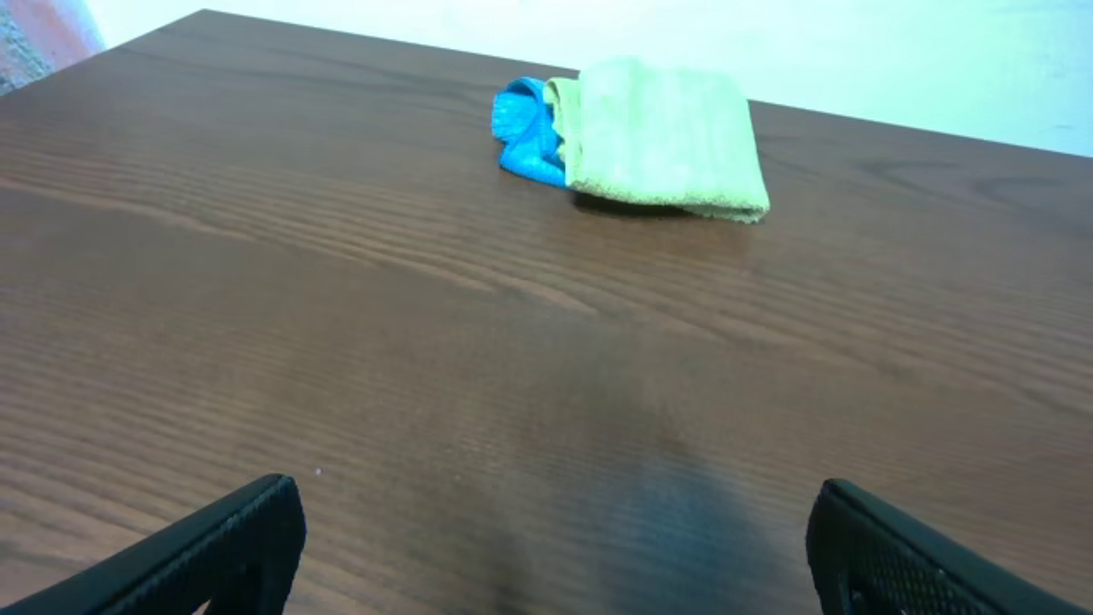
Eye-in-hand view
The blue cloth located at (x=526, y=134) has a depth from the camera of 417 mm.
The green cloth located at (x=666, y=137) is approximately 145 mm in width.
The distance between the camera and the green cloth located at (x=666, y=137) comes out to 380 mm.
